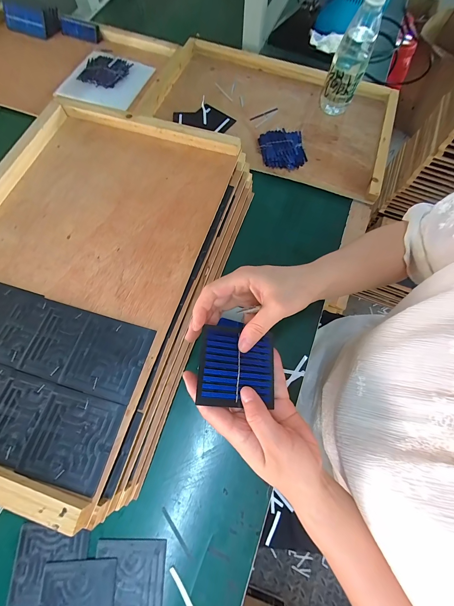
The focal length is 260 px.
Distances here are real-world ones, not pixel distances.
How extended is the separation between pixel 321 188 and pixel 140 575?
0.62m

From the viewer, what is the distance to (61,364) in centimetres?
27.5

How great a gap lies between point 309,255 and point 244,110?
34.9 cm

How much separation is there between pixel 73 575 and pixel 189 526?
0.14 m

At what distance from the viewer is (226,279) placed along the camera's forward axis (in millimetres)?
264

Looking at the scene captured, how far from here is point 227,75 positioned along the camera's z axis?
22.11 inches

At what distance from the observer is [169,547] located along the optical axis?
0.30m

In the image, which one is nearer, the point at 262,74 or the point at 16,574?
the point at 16,574

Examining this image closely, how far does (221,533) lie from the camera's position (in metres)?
0.31

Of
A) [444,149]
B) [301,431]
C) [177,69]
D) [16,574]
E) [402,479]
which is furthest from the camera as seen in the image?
[444,149]

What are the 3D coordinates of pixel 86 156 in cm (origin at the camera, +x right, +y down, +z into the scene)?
(-20.7, -21.6, 37.8)

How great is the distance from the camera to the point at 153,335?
0.28 metres

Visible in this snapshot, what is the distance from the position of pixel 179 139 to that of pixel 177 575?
559 mm

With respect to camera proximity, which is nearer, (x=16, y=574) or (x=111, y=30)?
(x=16, y=574)

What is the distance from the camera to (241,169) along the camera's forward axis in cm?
39.3

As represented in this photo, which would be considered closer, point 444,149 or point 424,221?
point 424,221

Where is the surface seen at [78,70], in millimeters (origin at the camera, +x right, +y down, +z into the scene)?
(-320, -503, 555)

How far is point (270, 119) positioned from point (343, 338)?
45.9 cm

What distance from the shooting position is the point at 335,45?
0.59 meters

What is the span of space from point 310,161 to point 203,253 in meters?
0.32

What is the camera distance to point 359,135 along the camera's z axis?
51.2 centimetres

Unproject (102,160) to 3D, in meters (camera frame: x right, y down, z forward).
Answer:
(-0.181, -0.208, 0.375)

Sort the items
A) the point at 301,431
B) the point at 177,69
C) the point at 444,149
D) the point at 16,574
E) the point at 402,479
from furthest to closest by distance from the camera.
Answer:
the point at 444,149 → the point at 177,69 → the point at 16,574 → the point at 301,431 → the point at 402,479
